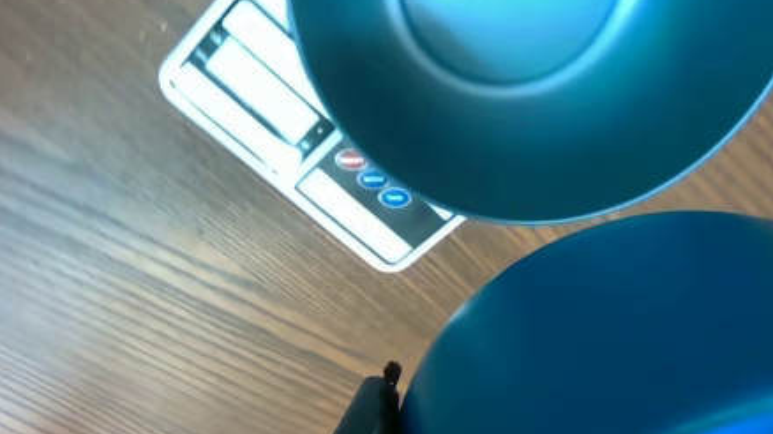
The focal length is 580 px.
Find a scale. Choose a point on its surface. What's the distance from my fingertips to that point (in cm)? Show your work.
Where the fingertips would meet: pixel (418, 412), depth ≈ 9.5 cm
Scale: pixel (235, 83), depth ≈ 25.7 cm
Ahead = object depth − fingertip depth = 25.7 − 9.5 = 16.2 cm
Right of the fingertips ≈ -8.4 cm
Down from the fingertips ≈ -9.0 cm
Straight-line distance = √(ahead² + right² + down²) = √(16.2² + (-8.4)² + (-9.0)²) = 20.3 cm
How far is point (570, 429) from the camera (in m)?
0.060
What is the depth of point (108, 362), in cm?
32.8
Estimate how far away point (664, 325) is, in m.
0.067
